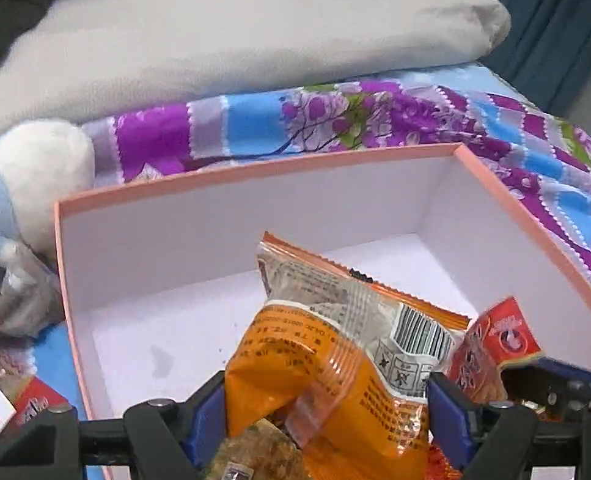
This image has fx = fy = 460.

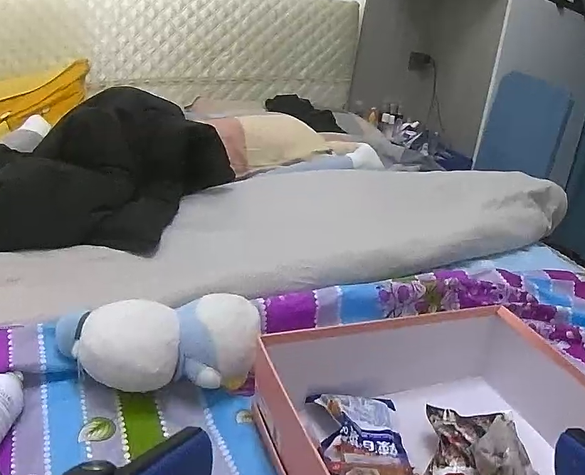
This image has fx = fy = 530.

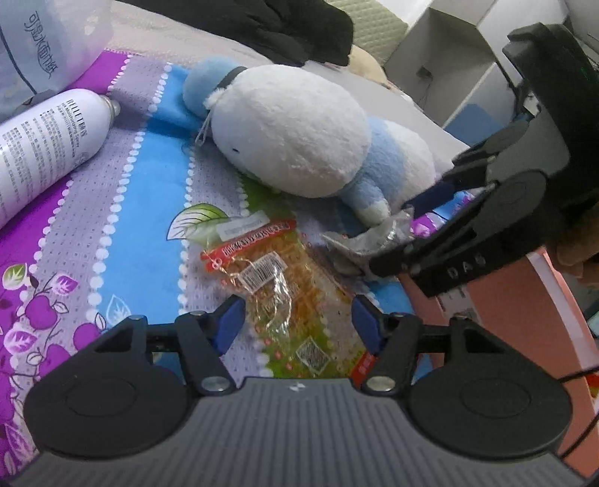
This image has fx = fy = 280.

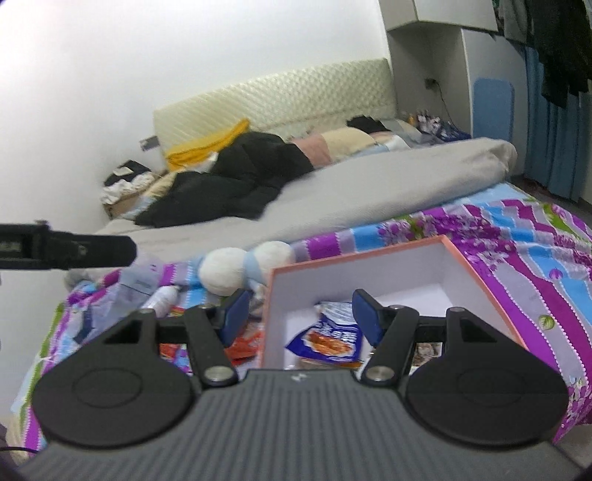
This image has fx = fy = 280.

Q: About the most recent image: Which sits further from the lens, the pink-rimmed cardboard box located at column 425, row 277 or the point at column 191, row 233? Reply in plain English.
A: Of the point at column 191, row 233 and the pink-rimmed cardboard box located at column 425, row 277, the one farther from the camera is the point at column 191, row 233.
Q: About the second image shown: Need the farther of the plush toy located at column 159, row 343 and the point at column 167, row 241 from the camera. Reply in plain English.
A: Looking at the plush toy located at column 159, row 343 and the point at column 167, row 241, the one further back is the point at column 167, row 241.
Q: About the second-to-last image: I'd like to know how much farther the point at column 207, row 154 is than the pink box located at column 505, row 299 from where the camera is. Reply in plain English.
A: Along the optical axis, the point at column 207, row 154 is offset behind the pink box located at column 505, row 299 by 6.7cm.
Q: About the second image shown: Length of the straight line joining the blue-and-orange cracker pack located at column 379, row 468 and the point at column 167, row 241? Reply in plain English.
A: As the crow flies, the blue-and-orange cracker pack located at column 379, row 468 to the point at column 167, row 241 is 56.7cm.
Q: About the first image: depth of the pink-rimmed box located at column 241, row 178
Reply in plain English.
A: The camera's distance to the pink-rimmed box located at column 241, row 178 comes out to 31.1cm.
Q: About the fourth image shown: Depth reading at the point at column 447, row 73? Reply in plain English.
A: Seen from the camera, the point at column 447, row 73 lies at a depth of 161.7cm.
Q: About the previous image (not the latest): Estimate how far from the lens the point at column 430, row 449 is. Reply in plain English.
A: The camera sees the point at column 430, row 449 at a depth of 3.7cm.
